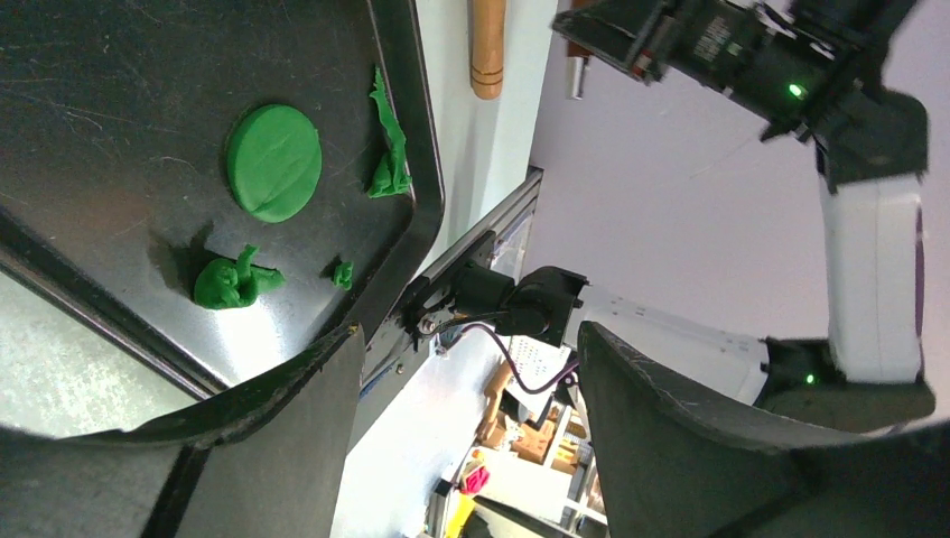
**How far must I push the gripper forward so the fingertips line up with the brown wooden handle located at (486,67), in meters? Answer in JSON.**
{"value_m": 0.332}

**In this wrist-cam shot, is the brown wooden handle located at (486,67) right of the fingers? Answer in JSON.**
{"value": true}

